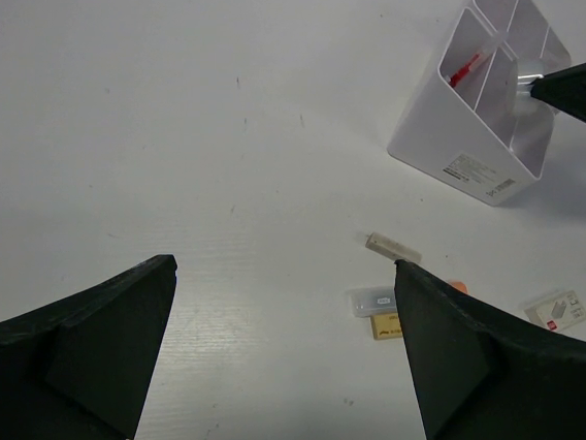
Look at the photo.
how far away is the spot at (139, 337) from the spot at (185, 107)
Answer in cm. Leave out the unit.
36.9
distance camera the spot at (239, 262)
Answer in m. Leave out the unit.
0.392
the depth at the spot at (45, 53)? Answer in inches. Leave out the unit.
17.5
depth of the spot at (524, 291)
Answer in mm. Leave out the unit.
421
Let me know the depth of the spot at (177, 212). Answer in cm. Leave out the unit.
40.1
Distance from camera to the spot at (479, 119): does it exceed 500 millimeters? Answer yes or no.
No
